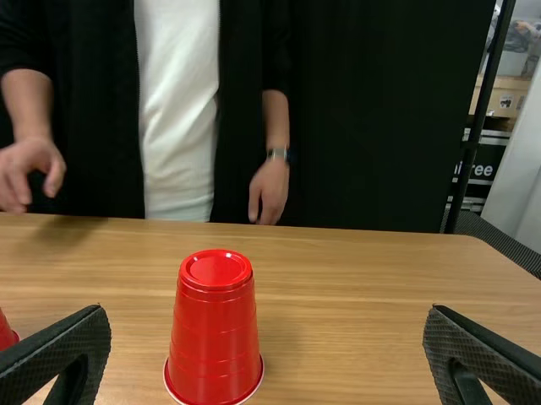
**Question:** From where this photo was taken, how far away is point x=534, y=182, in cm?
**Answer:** 185.3

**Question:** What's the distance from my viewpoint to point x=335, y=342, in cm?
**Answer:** 36.2

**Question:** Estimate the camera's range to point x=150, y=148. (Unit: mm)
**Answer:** 624

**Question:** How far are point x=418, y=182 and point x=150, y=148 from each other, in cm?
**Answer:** 70.8

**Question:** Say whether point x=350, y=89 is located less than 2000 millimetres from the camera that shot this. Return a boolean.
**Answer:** True

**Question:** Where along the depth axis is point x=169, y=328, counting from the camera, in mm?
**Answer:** 365

